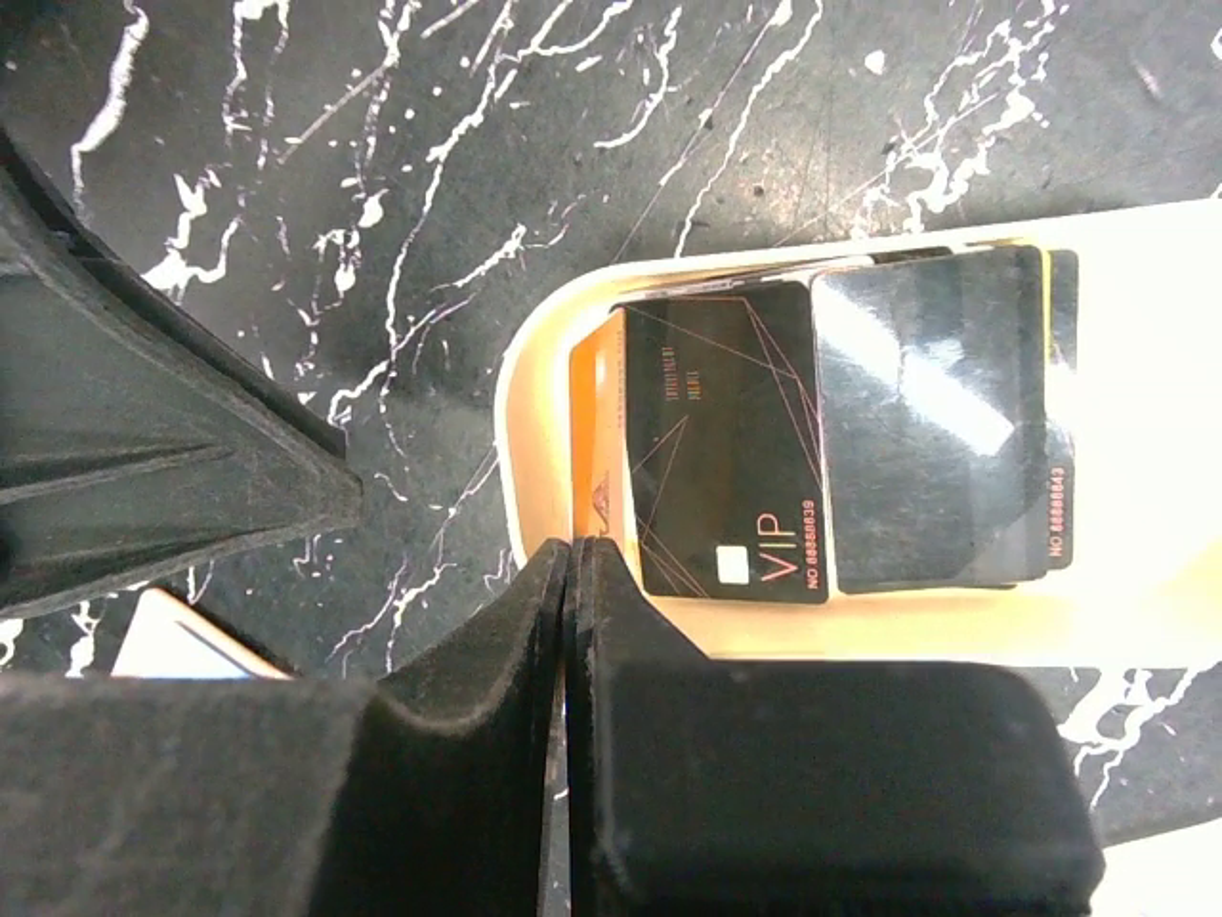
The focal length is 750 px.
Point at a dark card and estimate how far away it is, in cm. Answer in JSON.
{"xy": [718, 373], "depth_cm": 19.3}
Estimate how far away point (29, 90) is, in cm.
23.8
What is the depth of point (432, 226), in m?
0.223
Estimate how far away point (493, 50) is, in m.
0.206
